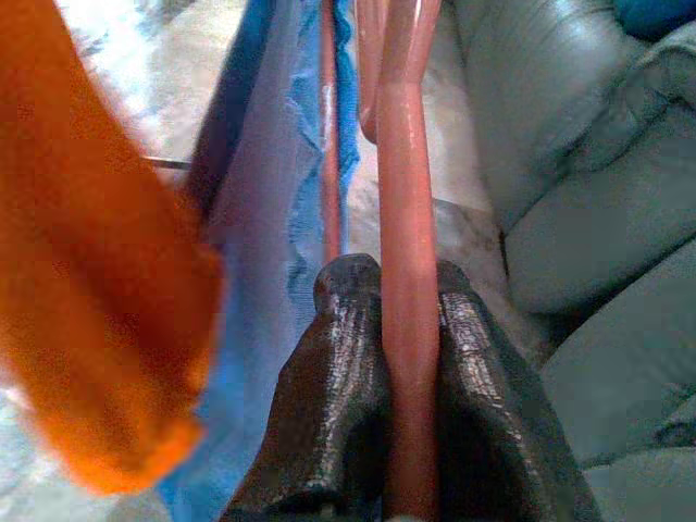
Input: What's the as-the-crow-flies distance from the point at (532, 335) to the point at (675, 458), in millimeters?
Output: 430mm
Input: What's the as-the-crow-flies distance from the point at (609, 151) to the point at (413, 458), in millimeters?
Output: 635mm
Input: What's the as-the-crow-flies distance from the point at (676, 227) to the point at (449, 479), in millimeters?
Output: 545mm
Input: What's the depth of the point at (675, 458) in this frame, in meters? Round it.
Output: 0.41m
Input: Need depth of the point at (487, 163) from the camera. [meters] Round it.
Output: 0.91m
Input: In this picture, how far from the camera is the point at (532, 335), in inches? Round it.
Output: 33in
